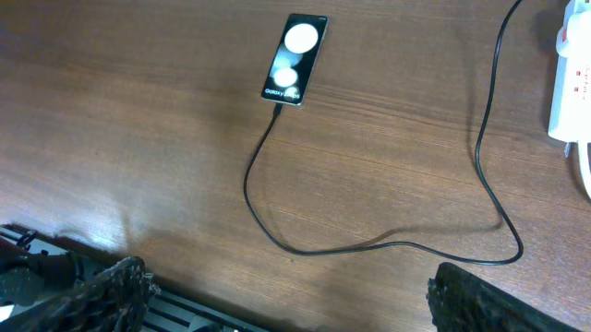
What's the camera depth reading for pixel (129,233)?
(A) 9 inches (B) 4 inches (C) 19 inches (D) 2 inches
(C)

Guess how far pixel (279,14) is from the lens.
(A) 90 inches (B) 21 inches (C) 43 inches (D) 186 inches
(B)

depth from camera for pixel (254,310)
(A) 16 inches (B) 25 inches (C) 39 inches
(A)

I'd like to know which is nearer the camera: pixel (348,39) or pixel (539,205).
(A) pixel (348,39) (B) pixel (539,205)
(B)

